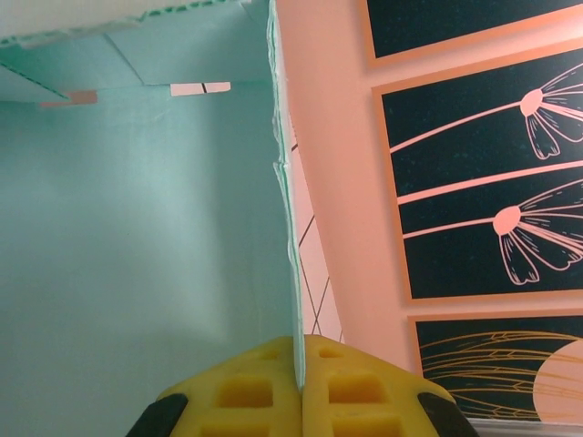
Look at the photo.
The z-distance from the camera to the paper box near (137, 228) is 110 mm.
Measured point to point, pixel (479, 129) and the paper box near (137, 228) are 446 mm apart.
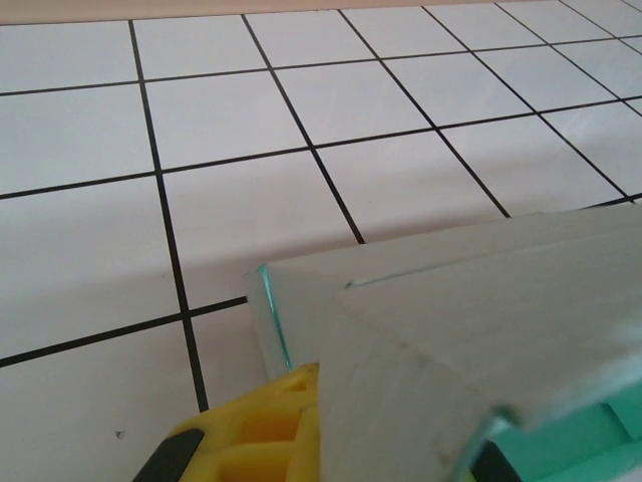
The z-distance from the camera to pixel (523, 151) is 294 mm.
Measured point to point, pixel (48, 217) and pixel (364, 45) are 295 mm apart.
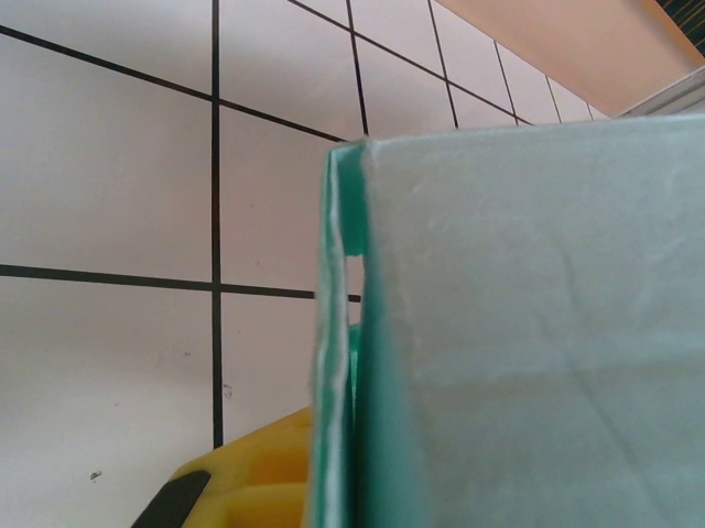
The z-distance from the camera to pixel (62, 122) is 174 mm.
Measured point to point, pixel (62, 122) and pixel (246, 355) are 121 mm apart.
